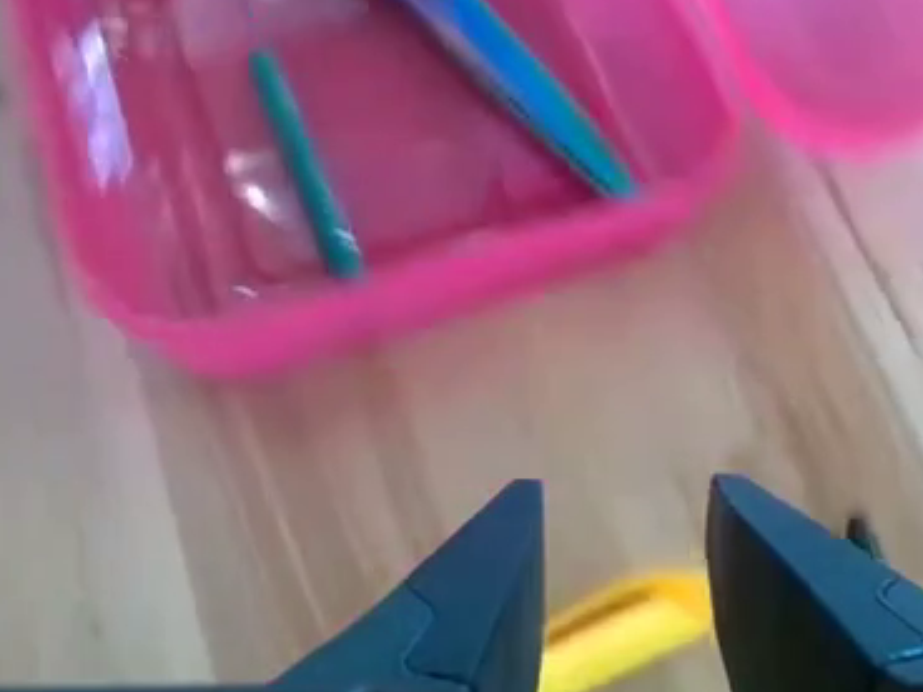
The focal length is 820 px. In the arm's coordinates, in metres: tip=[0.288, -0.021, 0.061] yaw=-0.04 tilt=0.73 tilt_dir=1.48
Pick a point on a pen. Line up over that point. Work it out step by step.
Pen: at (302, 161)
Where the gripper would land: (577, 582)
Error right in the picture ≈ -0.068 m
Error up in the picture ≈ 0.097 m
Picture right, in the arm's axes = (cos(yaw), sin(yaw)) = (cos(-0.04), sin(-0.04)) = (0.999, -0.040)
Picture up, in the arm's axes = (-sin(yaw), cos(yaw)) = (0.040, 0.999)
Move = error right × picture right + error up × picture up = -0.068 × (0.999, -0.040) + 0.097 × (0.040, 0.999) = (-0.064, 0.100) m
Goal = tip + move = (0.288, -0.021) + (-0.064, 0.100) = (0.224, 0.079) m
Length of the move = √((-0.064)² + 0.100²) = 0.119 m
Lined up already (within 0.02 m)? 0.119 ≥ 0.02, so no
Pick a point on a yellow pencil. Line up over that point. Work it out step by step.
Yellow pencil: at (610, 633)
Where the gripper would land: (577, 582)
Error right in the picture ≈ 0.006 m
Error up in the picture ≈ -0.011 m
Picture right, in the arm's axes = (cos(yaw), sin(yaw)) = (cos(-0.04), sin(-0.04)) = (0.999, -0.040)
Picture up, in the arm's axes = (-sin(yaw), cos(yaw)) = (0.040, 0.999)
Move = error right × picture right + error up × picture up = 0.006 × (0.999, -0.040) + (-0.011) × (0.040, 0.999) = (0.006, -0.011) m
Goal = tip + move = (0.288, -0.021) + (0.006, -0.011) = (0.294, -0.032) m
Length of the move = √(0.006² + (-0.011)²) = 0.013 m
Lined up already (within 0.02 m)? 0.013 < 0.02, so yes
